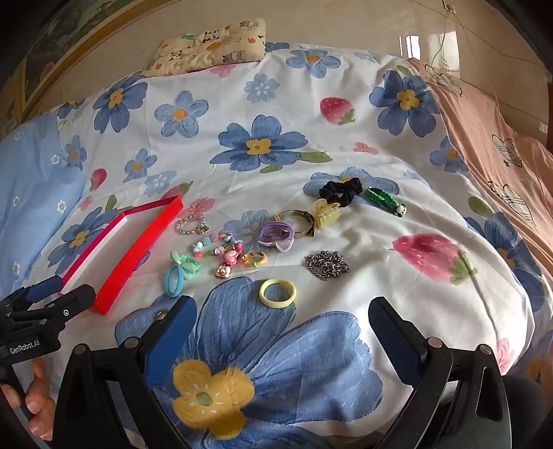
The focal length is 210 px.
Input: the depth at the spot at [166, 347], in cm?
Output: About 7.1 cm from the camera.
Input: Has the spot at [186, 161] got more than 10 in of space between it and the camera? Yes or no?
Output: Yes
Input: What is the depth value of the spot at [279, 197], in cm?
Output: About 36.8 cm.
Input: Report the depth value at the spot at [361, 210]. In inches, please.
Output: Around 12.2 in.
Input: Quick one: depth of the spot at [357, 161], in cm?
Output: Somewhere near 48.7 cm.
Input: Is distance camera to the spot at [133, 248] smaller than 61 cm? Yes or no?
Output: Yes
